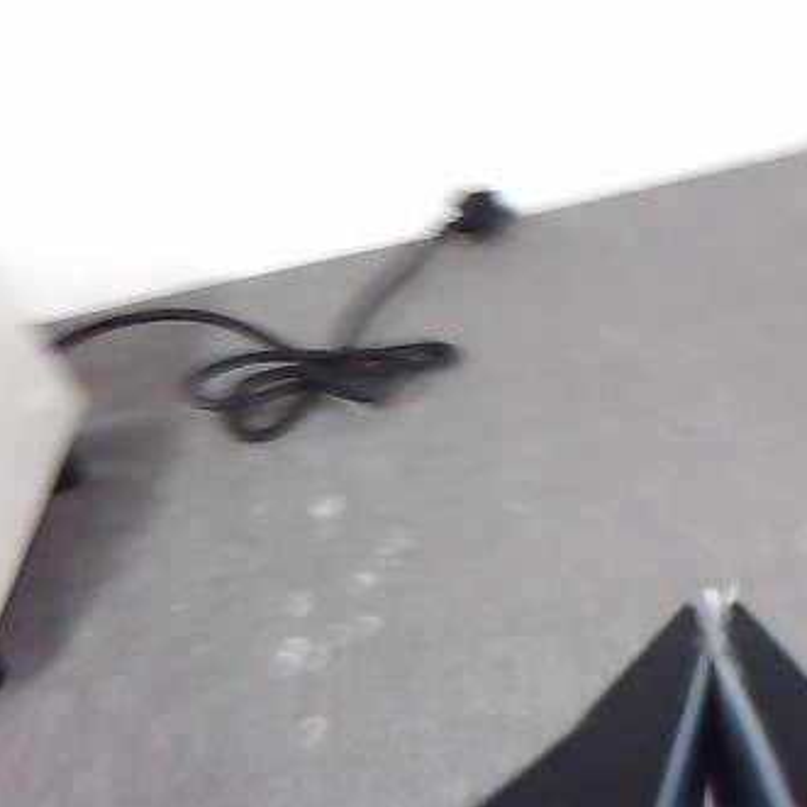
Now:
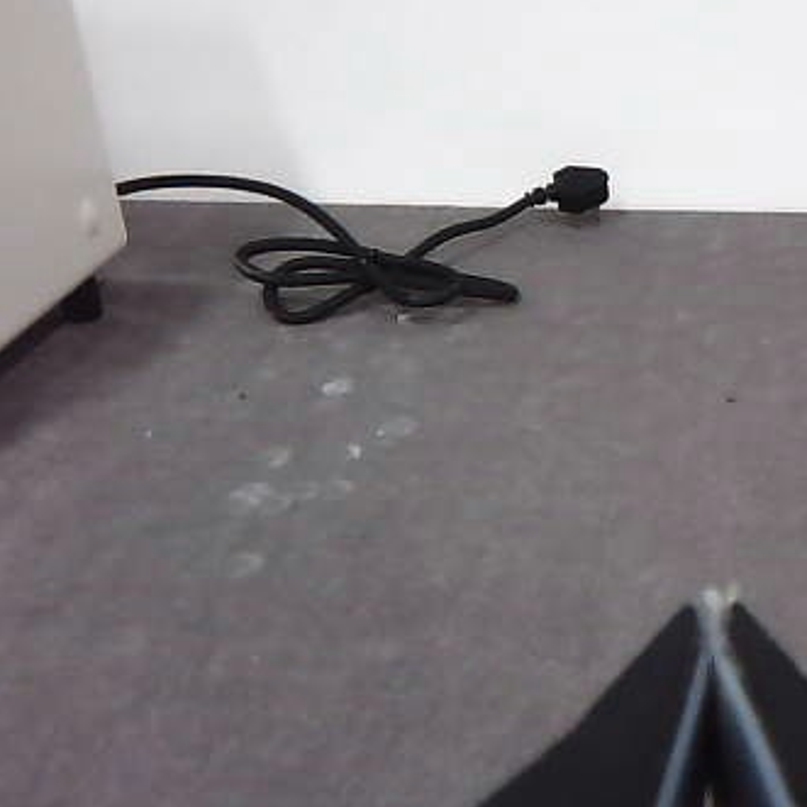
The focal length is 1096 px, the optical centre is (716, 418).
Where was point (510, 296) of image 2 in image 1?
[450, 356]
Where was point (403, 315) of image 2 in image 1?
[358, 406]
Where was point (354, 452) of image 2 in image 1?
[368, 580]
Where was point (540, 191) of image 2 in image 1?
[449, 227]
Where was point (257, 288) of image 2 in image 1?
[215, 415]
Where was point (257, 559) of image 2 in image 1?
[321, 722]
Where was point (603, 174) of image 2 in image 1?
[500, 191]
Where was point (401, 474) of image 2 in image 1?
[415, 595]
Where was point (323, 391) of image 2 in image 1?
[316, 516]
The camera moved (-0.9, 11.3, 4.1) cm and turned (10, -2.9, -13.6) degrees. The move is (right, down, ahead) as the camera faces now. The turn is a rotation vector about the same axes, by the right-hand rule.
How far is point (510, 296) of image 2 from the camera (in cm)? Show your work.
Same point in image 1: (450, 356)
Lens distortion: small
Corrected for the turn = (450, 356) rotated by (-10, 2.9, 13.6) degrees = (507, 492)
Disparity in y = 492 - 296 = 196 px
Pixels from centre = 492 - 418 = 74 px
Depth = (focal length * move down - pixels from centre * move ahead) / disparity = (1096 * 11.3 - 74 * 4.1) / 196 = (12384.8 - 303.4) / 196 = 12081.4 / 196 = 61.6 cm
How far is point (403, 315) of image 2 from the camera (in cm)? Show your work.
Same point in image 1: (358, 406)
Lens distortion: small
Corrected for the turn = (358, 406) rotated by (-10, 2.9, 13.6) degrees = (406, 519)
Disparity in y = 519 - 315 = 204 px
Pixels from centre = 519 - 418 = 101 px
Depth = (focal length * move down - pixels from centre * move ahead) / disparity = (1096 * 11.3 - 101 * 4.1) / 204 = (12384.8 - 414.1) / 204 = 11970.7 / 204 = 58.7 cm
